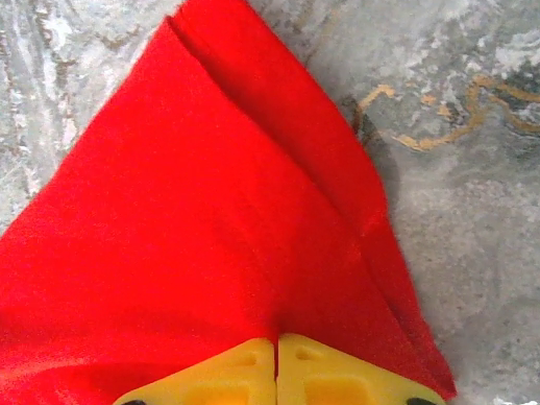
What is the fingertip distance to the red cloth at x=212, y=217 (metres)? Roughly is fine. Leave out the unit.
0.04
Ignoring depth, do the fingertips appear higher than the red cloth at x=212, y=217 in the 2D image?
no
